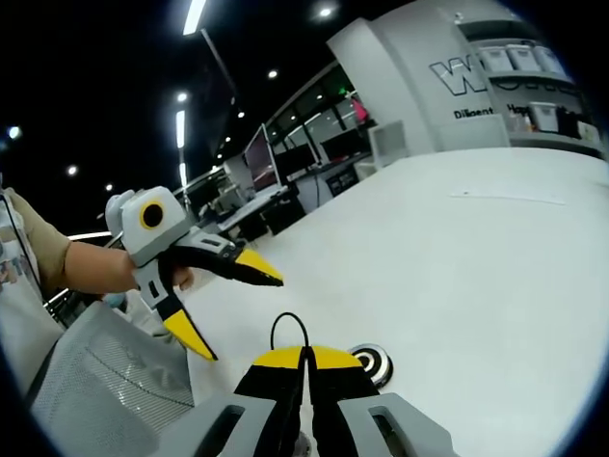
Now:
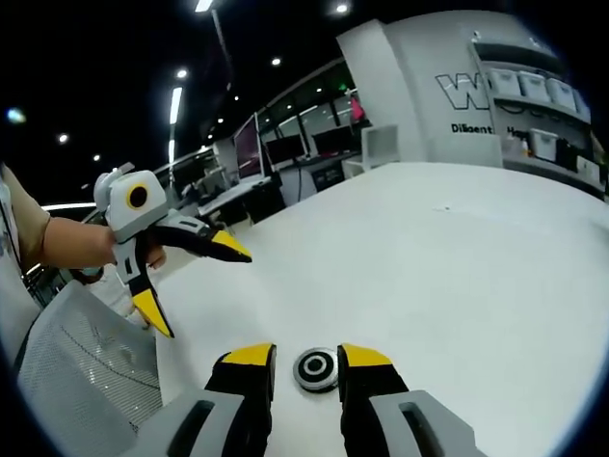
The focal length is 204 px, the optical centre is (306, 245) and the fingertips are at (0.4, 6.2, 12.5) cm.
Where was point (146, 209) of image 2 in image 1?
[164, 228]
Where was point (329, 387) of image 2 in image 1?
[378, 383]
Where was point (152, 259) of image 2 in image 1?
[179, 281]
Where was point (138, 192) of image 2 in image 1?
[152, 210]
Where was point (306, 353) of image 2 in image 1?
[352, 351]
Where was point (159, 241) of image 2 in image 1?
[182, 262]
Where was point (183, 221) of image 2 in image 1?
[205, 239]
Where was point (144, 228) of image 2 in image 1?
[164, 249]
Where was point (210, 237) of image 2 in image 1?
[233, 258]
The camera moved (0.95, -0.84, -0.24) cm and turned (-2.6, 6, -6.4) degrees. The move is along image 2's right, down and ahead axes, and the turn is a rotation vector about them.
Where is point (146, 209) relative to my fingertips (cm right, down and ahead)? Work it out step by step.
Match in image 1: (164, 228)
Lens distortion: too large to triangulate
Estimated depth: about 17.5 cm
Right of the camera: about -17.9 cm
Down from the camera: about -4.0 cm
Offset = (right, down, depth) - fingertips = (-17.9, -4.0, 17.5) - (0.4, 6.2, 12.5) = (-18.3, -10.2, 5.0) cm
Between the fingers? no
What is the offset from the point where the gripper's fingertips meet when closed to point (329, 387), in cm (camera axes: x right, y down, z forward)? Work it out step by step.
Match in image 1: (378, 383)
Lens distortion: too large to triangulate
Estimated depth: about 14.3 cm
Right of the camera: about 2.0 cm
Down from the camera: about 12.1 cm
Offset = (right, down, depth) - fingertips = (2.0, 12.1, 14.3) - (0.4, 6.2, 12.5) = (1.6, 5.9, 1.8) cm
Between the fingers? no
